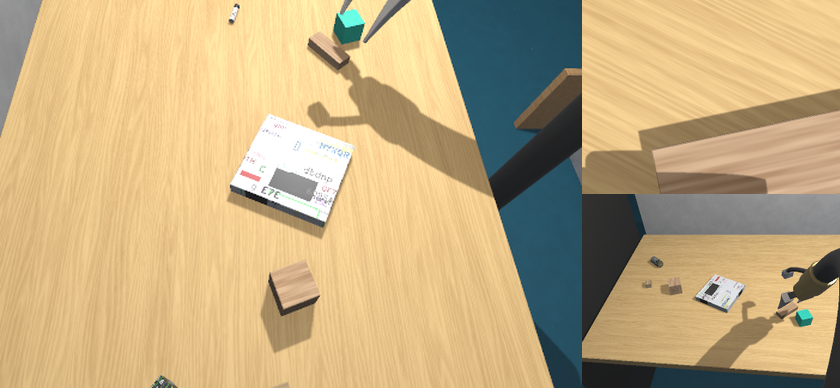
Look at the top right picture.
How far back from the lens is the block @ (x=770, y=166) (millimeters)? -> about 153 mm
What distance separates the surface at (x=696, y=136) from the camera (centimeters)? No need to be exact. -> about 17 cm
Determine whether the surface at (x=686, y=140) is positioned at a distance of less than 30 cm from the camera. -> yes
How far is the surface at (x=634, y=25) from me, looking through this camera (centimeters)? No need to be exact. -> about 18 cm
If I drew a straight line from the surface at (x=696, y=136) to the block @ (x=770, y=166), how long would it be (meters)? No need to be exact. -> about 0.03 m
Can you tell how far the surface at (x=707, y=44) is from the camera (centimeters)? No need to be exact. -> about 18 cm
